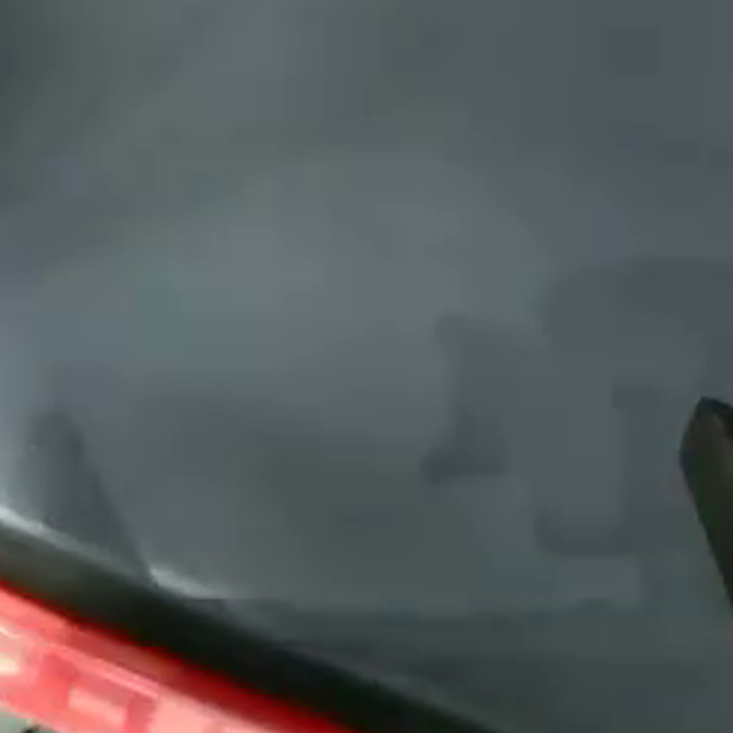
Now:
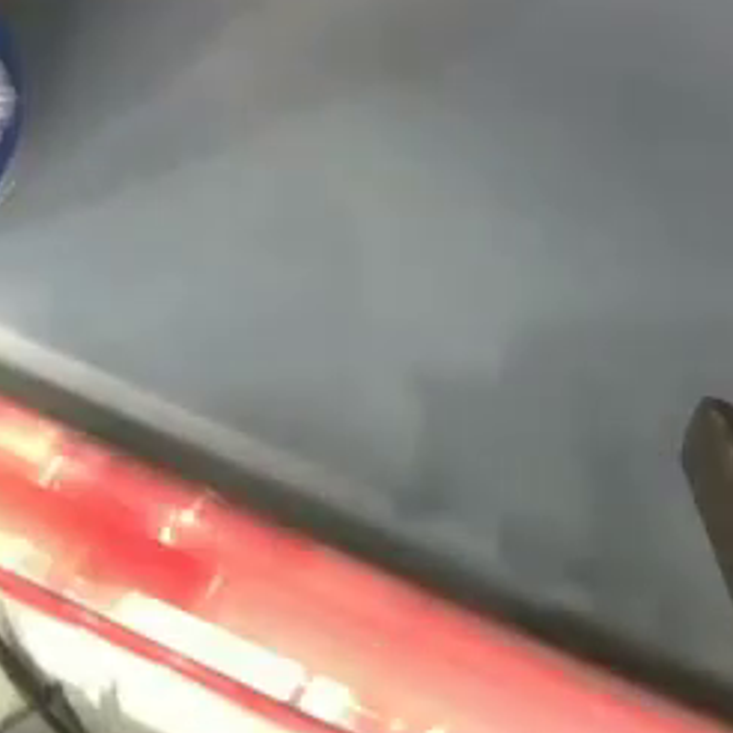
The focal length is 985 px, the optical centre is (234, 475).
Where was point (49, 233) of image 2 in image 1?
out of view
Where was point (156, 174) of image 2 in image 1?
[44, 267]
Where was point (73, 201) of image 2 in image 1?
out of view
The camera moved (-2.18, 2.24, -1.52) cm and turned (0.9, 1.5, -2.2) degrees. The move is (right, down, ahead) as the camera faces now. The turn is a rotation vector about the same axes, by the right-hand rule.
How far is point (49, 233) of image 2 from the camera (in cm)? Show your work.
Same point in image 1: out of view, so can't triangulate
Depth by eye ≈ 18.5 cm
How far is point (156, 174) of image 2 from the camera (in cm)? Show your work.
Same point in image 1: (44, 267)
Lens distortion: small
Corrected for the turn = (44, 267) rotated by (-0.9, -1.5, 2.2) degrees = (26, 274)
Shift in x = 26 − 156 = -130 px
Pixels from centre = 26 − 234 = -208 px
Depth = (focal length × move right − pixels from centre × move ahead) / shift = (985 × (-2.18) − (-208) × (-1.52)) / (-130) = (-2147.3 − 316.16) / (-130) = -2463.46 / (-130) = 18.9 cm
